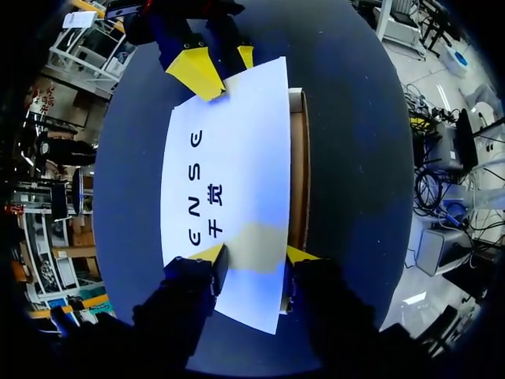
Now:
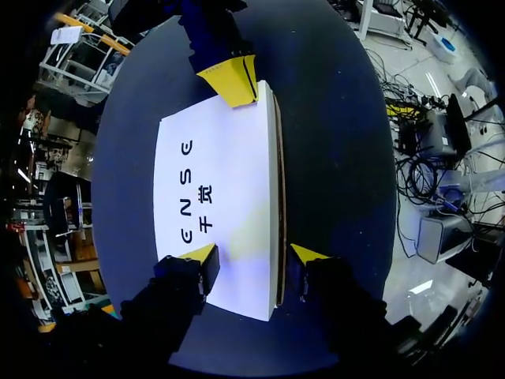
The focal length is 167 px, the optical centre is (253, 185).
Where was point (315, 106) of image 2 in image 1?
[342, 109]
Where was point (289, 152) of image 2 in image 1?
[315, 154]
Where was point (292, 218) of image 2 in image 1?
[313, 222]
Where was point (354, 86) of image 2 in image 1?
[380, 92]
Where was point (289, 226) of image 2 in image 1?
[310, 231]
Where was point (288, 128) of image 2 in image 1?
[314, 128]
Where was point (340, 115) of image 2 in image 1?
[366, 120]
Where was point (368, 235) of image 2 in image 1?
[385, 244]
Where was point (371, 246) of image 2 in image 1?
[386, 255]
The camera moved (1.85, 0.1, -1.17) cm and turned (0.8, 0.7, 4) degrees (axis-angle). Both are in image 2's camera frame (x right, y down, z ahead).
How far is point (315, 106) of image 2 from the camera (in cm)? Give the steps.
Same point in image 1: (342, 109)
Lens distortion: too large to triangulate
Depth: about 15.6 cm
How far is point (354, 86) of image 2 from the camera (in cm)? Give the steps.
Same point in image 1: (380, 92)
Lens distortion: too large to triangulate
Depth: about 14.2 cm
